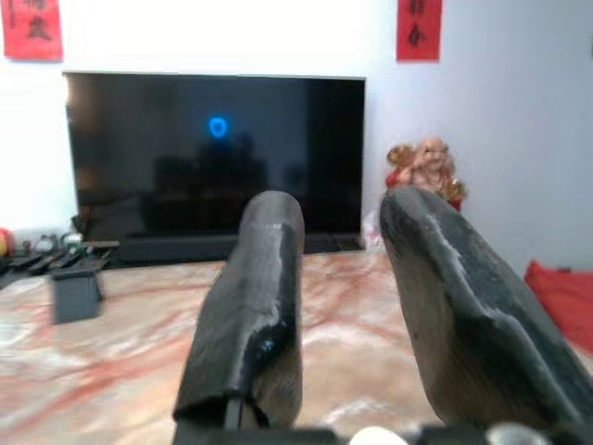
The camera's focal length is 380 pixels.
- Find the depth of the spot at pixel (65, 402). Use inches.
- Around 16.2 inches
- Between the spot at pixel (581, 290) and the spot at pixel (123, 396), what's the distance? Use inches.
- Around 39.1 inches
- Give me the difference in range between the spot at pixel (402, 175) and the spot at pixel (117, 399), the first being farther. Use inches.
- Around 41.5 inches
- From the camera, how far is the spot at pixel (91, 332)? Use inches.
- Around 22.3 inches
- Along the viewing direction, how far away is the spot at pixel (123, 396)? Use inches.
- Around 16.5 inches
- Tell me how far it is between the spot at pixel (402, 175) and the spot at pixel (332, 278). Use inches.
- Around 32.8 inches
